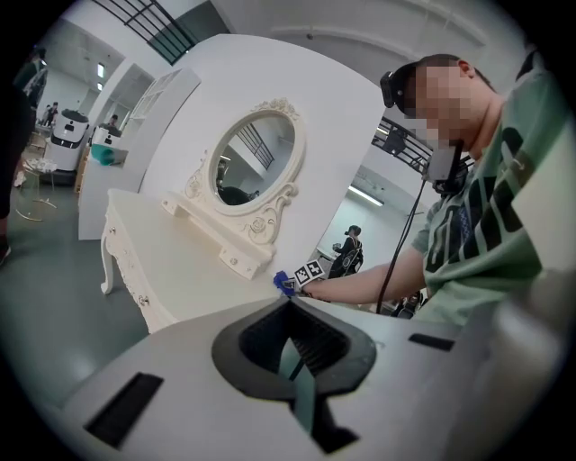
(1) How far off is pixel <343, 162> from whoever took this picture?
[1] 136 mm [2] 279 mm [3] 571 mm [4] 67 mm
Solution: 3
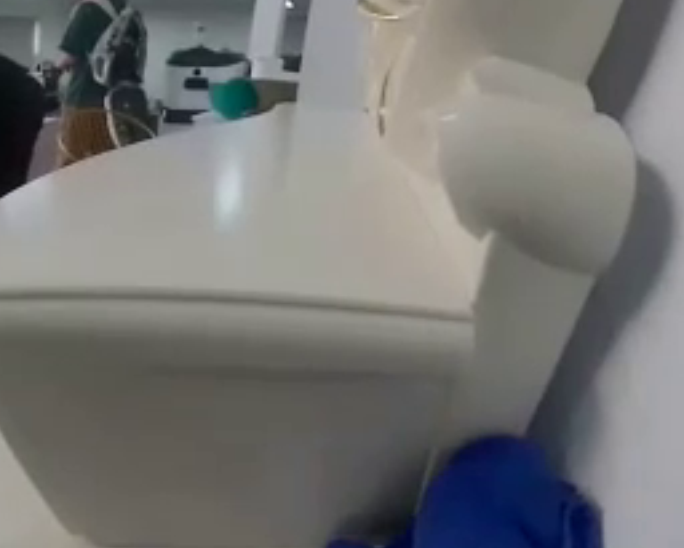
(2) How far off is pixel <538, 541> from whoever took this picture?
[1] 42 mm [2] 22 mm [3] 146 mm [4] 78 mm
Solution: 4
